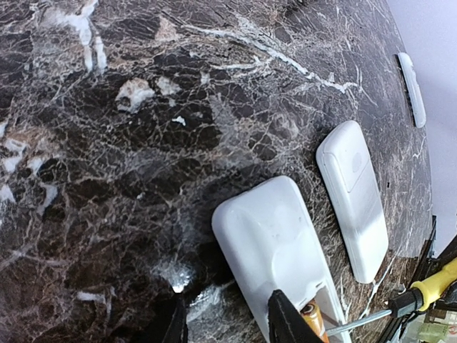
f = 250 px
Copying the photo's arrangement of the screwdriver at pixel x=415, y=294 and the orange battery at pixel x=311, y=314 onto a shelf, which side would the orange battery at pixel x=311, y=314 occupy, right or left?
a. right b. left
b
Counting the orange battery at pixel x=311, y=314 and the screwdriver at pixel x=415, y=294, how many lie further left in the image than the screwdriver at pixel x=415, y=294: one or none?
a. none b. one
b
